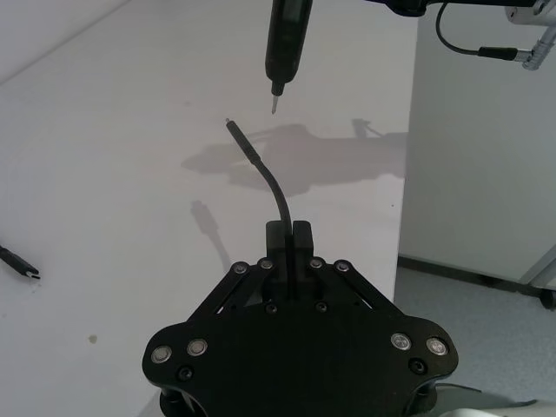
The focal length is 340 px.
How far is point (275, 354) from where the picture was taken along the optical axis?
98 millimetres

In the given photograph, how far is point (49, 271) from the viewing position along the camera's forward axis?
24.1cm

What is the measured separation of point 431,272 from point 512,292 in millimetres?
275

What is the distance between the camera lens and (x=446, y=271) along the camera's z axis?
1248mm

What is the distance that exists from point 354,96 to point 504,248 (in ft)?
3.134

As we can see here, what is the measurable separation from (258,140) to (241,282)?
207 millimetres

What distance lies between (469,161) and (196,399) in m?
0.959

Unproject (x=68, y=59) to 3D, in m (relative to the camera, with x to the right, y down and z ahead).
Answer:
(-0.288, -0.207, 0.466)

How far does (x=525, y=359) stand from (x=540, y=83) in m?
0.830

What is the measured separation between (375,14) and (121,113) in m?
0.396

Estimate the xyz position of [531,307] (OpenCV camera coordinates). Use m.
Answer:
(0.864, 0.331, 1.150)

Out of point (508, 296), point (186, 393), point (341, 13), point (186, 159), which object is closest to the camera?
point (186, 393)

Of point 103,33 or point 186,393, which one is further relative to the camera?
point 103,33

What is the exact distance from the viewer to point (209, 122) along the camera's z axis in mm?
352

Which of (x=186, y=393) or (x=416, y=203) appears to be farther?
(x=416, y=203)

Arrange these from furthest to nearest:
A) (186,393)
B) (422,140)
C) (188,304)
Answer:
(422,140), (188,304), (186,393)

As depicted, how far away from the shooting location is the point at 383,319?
4.30 inches

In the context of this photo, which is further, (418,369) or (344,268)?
(344,268)

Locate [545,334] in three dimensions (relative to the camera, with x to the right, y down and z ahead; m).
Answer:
(0.864, 0.401, 1.092)

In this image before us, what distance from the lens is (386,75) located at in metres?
0.396

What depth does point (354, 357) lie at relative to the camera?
9.7 centimetres

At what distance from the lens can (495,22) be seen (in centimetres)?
63.9

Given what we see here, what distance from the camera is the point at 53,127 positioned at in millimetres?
360
